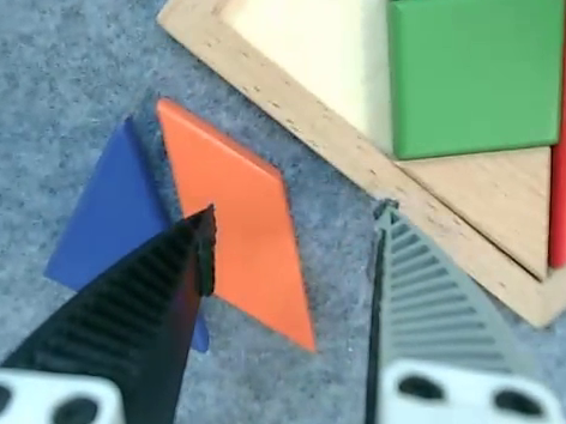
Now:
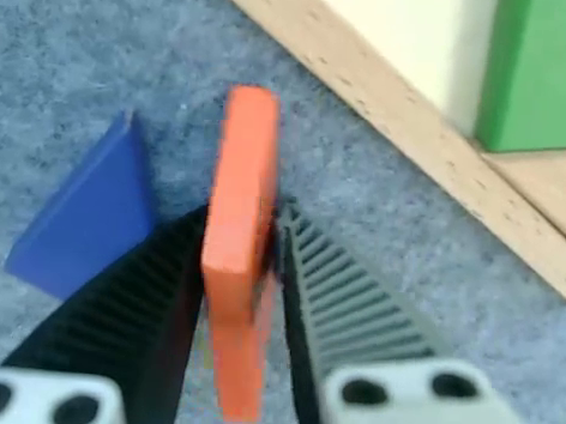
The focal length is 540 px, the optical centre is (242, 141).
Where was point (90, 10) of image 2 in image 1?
[88, 62]
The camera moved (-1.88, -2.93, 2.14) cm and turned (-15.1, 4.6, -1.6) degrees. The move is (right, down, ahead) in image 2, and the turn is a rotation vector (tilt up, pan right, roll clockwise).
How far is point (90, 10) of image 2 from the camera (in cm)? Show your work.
Same point in image 1: (88, 62)
Lens distortion: small
Without the rotation = (88, 62) rotated by (15.1, -4.6, 1.6) degrees = (30, -103)
Parallax in y = -103 - 10 = -113 px
Pixels from centre = -103 - 141 = -244 px
Depth = (focal length * move down - pixels from centre * move ahead) / parallax = (540 * (-2.93) - (-244) * 2.14) / (-113) = (-1582.2 - (-522.16)) / (-113) = -1060.04 / (-113) = 9.4 cm
